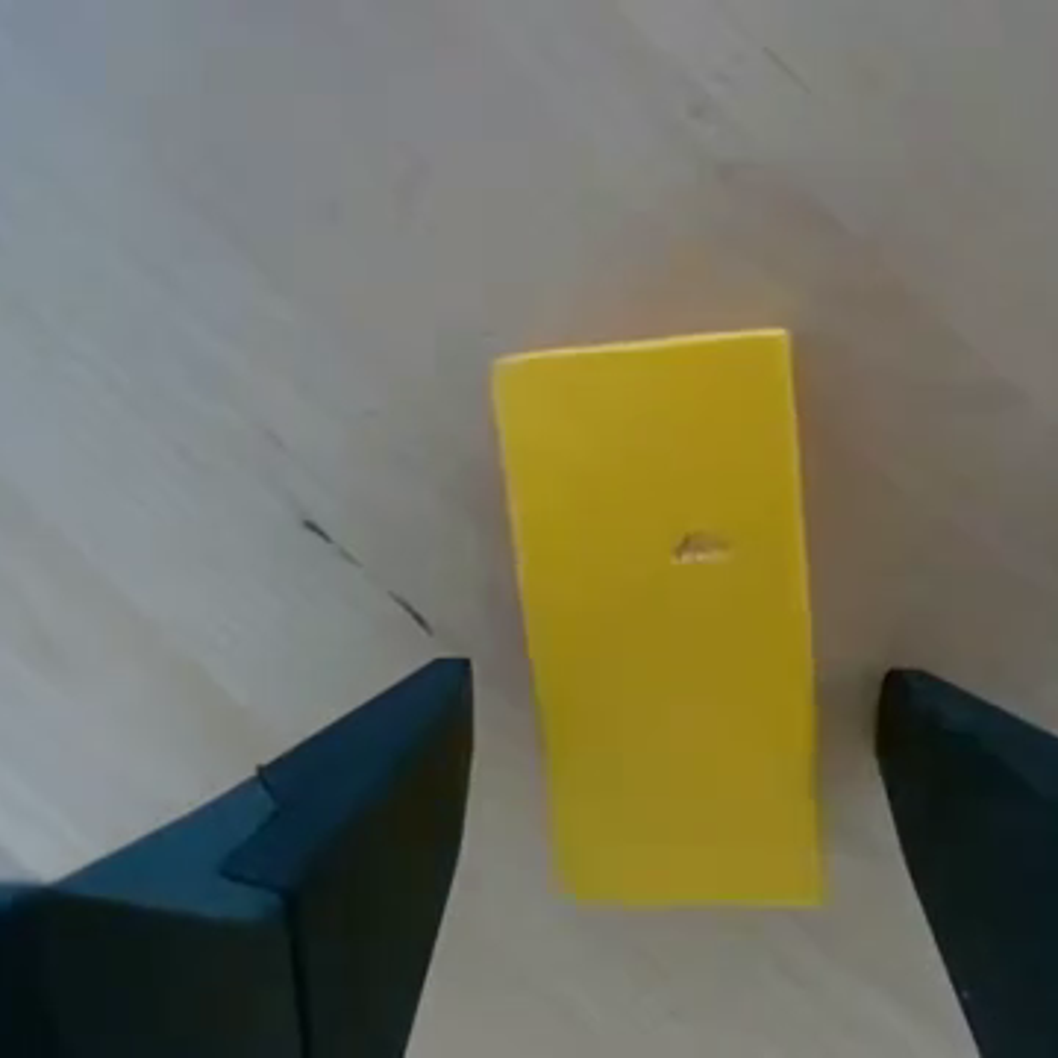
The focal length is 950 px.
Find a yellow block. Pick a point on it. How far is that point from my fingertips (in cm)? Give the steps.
Where the fingertips would meet: pixel (672, 705), depth ≈ 11.0 cm
Yellow block: pixel (645, 424), depth ≈ 9.0 cm
Forward = object depth - fingertip depth = 9.0 - 11.0 = -2.0 cm
Right of the fingertips ≈ -0.4 cm
Down from the fingertips ≈ -3.0 cm
Distance = sqrt(forward^2 + right^2 + down^2) = sqrt((-2.0)^2 + (-0.4)^2 + (-3.0)^2) = 3.6 cm
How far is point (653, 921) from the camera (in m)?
0.128
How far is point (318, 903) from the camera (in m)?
0.062
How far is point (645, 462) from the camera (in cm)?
9.1
